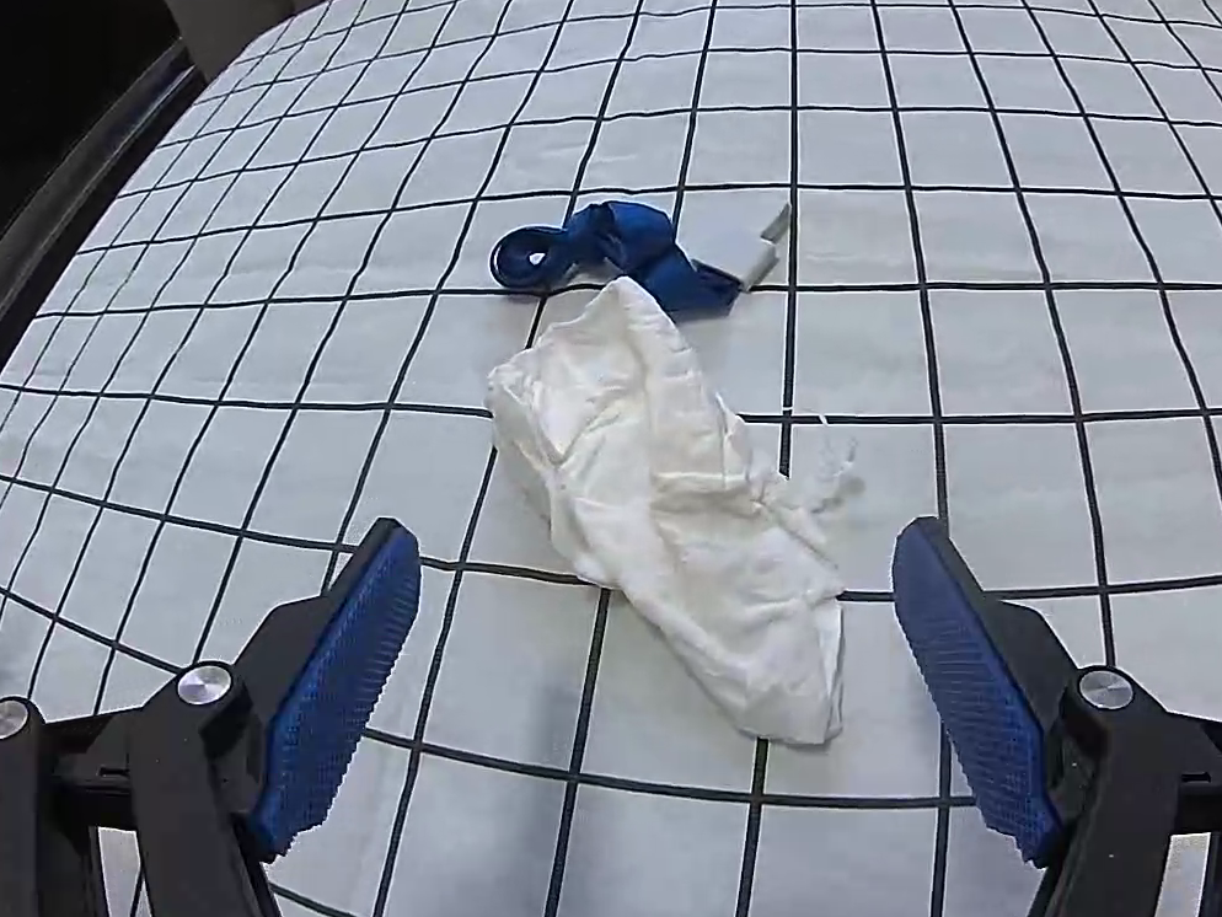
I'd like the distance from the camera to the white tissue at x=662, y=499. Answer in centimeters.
Looks like 16.1 centimeters.
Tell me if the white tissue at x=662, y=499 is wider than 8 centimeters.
Nope
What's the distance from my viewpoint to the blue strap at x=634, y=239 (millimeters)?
Its depth is about 208 millimeters.
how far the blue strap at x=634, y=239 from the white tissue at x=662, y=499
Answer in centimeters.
7.9 centimeters
